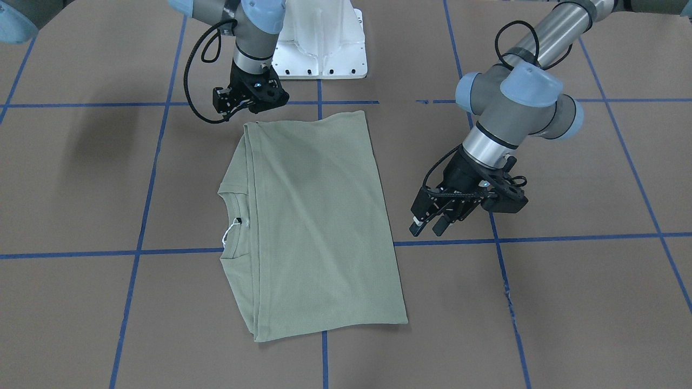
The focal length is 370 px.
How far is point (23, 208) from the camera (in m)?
0.839
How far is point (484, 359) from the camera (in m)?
0.748
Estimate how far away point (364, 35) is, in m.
1.070
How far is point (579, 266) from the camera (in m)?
0.844
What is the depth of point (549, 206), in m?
0.899
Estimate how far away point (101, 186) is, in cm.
87.1
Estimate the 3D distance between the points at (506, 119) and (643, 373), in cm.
63.0
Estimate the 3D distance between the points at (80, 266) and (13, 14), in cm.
48.7
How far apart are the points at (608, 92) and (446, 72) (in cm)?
46.3
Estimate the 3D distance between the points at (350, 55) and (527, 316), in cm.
80.4
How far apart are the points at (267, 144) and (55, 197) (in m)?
0.491
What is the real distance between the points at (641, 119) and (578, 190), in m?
0.325
